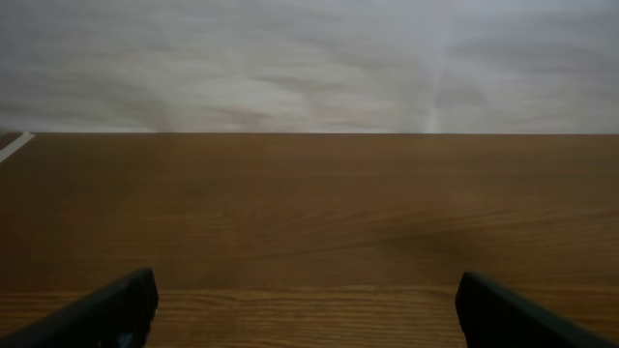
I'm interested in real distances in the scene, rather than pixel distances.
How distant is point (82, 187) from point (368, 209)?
41.3cm

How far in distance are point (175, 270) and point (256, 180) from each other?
0.191 m

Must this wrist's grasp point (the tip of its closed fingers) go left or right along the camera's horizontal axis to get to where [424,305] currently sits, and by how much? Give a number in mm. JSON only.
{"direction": "right", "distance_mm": 113}

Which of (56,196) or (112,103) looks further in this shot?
(112,103)

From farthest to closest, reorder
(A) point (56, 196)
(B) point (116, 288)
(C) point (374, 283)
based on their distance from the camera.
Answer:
(A) point (56, 196)
(C) point (374, 283)
(B) point (116, 288)

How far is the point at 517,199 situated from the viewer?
442 millimetres

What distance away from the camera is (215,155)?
21.73 inches

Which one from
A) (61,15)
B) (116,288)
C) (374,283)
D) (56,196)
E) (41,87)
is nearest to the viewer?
(116,288)

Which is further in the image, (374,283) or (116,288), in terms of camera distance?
(374,283)

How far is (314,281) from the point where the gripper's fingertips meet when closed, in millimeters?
231

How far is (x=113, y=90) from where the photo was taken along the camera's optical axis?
1.930 feet

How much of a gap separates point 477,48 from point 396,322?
0.513 meters

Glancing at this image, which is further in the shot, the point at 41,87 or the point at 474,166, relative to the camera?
the point at 41,87

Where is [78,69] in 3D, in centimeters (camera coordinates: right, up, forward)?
(-40.8, 19.3, 56.7)

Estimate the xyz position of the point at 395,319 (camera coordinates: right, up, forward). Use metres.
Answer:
(0.083, -0.130, 0.280)

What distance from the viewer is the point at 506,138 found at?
0.623 metres

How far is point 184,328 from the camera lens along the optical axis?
27.0cm

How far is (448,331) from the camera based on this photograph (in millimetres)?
271

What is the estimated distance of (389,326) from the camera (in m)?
0.274

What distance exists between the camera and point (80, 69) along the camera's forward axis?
56.7 centimetres

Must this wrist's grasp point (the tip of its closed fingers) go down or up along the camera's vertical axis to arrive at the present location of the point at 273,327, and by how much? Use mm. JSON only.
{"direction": "down", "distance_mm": 98}

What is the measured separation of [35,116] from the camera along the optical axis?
2.003 ft

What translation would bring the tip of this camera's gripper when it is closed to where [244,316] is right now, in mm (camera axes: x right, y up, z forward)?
(-53, -92, 185)

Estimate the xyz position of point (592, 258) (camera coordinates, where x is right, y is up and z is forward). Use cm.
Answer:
(32.2, -9.3, 34.5)

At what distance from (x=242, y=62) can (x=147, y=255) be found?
37.4 centimetres

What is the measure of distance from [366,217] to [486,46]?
1.345ft

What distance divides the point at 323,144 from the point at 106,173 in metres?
0.368
